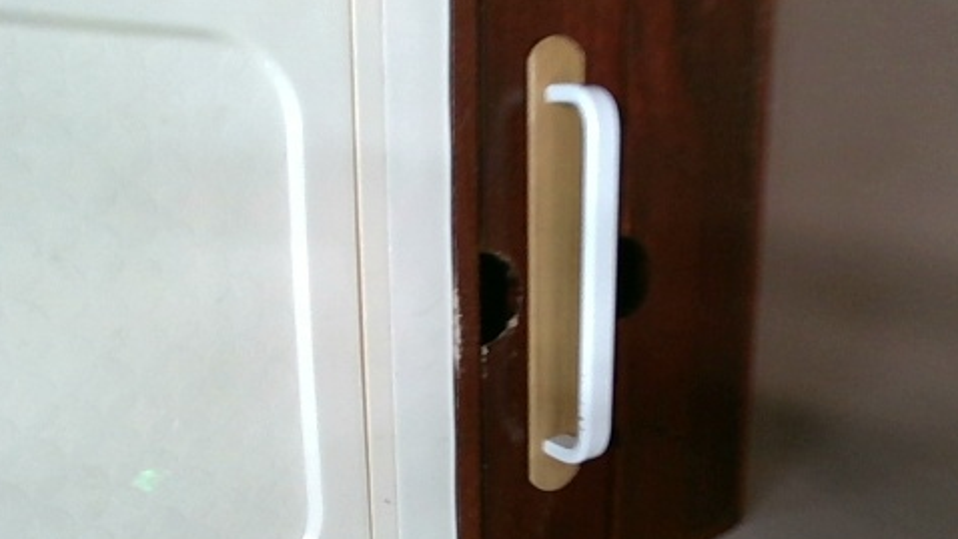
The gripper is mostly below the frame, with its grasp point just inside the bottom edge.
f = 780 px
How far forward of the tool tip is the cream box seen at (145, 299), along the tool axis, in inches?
3.7in.
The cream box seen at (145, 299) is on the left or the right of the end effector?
It's left for the cream box seen at (145, 299).
